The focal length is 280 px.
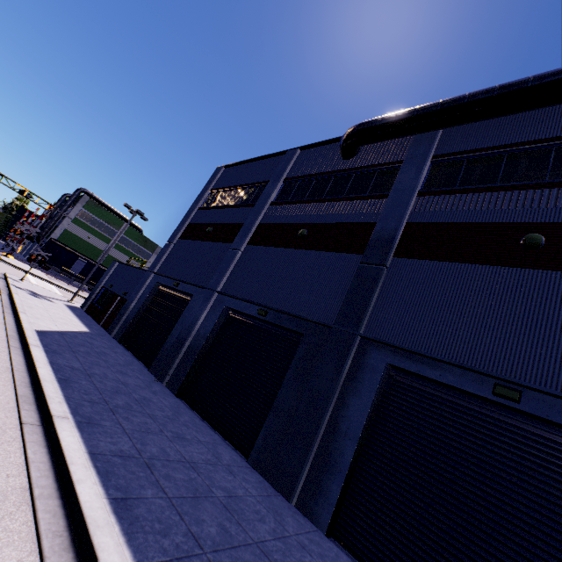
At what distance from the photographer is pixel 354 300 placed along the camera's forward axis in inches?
370

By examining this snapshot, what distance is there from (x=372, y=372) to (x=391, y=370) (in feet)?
1.99

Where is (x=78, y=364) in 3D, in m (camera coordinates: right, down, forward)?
(-6.98, 2.89, 9.69)

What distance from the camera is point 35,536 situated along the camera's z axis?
139 inches

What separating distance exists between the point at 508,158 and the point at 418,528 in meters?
10.9

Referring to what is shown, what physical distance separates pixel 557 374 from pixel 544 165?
251 inches

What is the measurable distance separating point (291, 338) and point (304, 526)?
548 cm

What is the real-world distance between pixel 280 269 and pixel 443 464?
8.63 meters

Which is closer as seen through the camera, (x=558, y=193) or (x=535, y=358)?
(x=535, y=358)

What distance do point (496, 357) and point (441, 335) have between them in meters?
1.25

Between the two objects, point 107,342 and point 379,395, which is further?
point 107,342

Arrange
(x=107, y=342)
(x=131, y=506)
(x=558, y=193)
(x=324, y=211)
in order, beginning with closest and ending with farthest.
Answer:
(x=131, y=506) → (x=558, y=193) → (x=324, y=211) → (x=107, y=342)

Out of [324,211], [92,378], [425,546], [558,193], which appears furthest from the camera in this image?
[324,211]

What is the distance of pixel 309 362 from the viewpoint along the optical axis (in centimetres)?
941

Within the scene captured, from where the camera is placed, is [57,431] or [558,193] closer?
[57,431]

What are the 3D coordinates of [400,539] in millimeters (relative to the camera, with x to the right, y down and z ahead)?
(2668, 5756, 6254)

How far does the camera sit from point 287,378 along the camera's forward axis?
9562mm

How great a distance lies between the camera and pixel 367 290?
932 cm

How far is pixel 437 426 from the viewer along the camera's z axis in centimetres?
691

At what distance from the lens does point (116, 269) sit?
980 inches

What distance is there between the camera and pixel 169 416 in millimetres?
9203

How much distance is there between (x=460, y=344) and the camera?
722 centimetres

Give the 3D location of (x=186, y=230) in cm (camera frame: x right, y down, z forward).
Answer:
(-692, -370, 2059)
